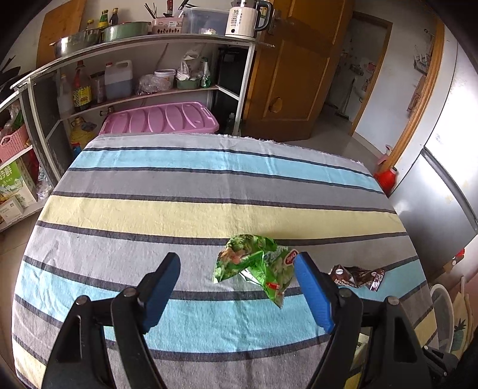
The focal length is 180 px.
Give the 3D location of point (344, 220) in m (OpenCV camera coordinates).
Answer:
(0.146, 0.021, 0.218)

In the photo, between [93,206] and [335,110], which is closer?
[93,206]

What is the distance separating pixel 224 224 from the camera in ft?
0.605

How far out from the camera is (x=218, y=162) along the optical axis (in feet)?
0.816

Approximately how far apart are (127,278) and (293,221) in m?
0.181

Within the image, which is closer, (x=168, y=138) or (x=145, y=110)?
(x=168, y=138)

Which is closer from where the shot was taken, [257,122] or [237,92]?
[237,92]

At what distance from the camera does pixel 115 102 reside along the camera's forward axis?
70.3cm

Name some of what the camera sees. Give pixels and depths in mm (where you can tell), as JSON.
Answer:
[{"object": "brown wrapper", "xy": [355, 276], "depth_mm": 151}, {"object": "pink bin", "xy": [158, 118], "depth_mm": 716}, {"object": "striped tablecloth", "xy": [179, 209], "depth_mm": 186}, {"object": "crumpled green snack bag", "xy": [256, 269]}, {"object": "fridge", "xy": [433, 194]}, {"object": "white bin", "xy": [442, 317]}]

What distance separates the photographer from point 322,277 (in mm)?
83

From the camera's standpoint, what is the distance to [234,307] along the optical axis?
0.432ft

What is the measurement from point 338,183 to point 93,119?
1.178 meters

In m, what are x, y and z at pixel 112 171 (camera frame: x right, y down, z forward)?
(-0.168, -0.046, 0.206)

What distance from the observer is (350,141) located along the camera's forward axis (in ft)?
6.337

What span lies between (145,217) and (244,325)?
139 mm

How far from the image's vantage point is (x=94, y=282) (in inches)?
4.57

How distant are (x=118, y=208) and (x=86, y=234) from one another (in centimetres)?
4.7

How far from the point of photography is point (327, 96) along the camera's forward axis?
2430mm
